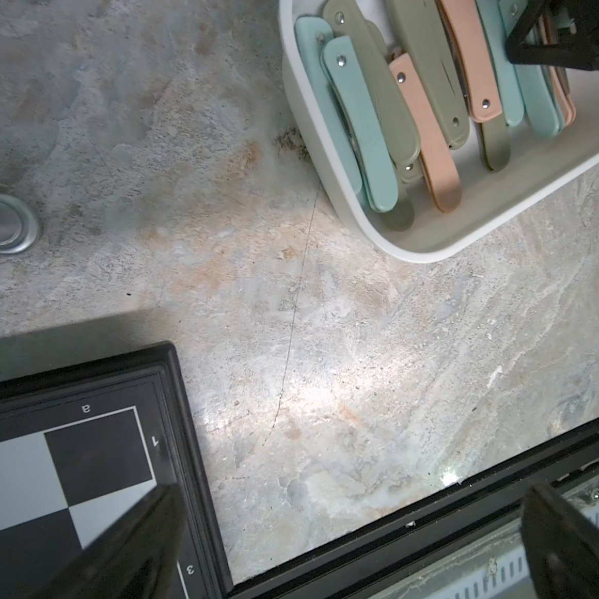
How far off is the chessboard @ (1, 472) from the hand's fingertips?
About 17.9 cm straight-line.
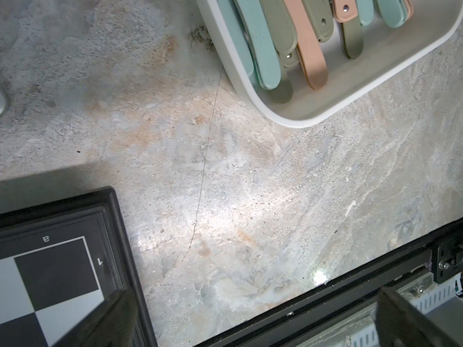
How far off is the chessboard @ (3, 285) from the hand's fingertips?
About 17.4 cm straight-line.
